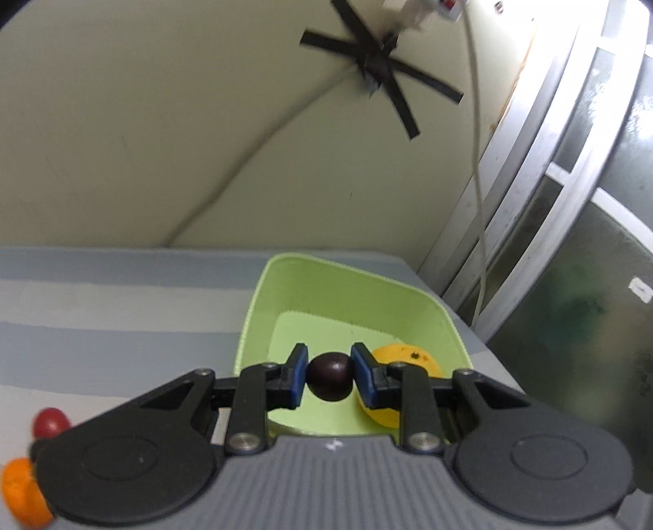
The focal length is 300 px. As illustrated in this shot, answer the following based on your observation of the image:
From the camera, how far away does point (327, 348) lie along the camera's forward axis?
26.5 cm

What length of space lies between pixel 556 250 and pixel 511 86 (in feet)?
0.899

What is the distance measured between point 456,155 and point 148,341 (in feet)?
1.505

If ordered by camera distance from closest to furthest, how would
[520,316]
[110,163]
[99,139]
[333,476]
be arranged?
[333,476] → [99,139] → [110,163] → [520,316]

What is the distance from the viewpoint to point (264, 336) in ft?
0.738

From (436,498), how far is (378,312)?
0.849ft

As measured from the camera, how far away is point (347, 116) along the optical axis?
30.8cm

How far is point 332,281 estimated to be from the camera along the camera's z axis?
0.283 m

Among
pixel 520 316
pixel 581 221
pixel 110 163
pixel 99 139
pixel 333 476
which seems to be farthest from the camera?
pixel 520 316

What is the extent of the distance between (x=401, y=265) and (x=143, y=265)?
1.173 ft

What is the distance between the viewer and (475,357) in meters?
0.325

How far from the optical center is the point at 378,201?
0.410 m

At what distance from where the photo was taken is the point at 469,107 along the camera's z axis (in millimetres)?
358

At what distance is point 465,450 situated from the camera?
0.177ft

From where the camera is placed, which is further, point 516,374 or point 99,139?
point 516,374

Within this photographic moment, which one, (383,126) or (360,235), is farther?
(360,235)

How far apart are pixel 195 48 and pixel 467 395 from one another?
31.7 centimetres

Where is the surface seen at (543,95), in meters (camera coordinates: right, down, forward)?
(0.331, -0.293, 0.326)

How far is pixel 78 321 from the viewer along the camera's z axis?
0.182 m

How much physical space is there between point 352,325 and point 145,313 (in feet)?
0.640

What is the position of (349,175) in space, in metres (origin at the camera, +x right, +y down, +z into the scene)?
(0.019, -0.130, 0.362)

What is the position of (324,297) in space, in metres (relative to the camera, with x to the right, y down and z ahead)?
(-0.008, 0.017, 0.288)
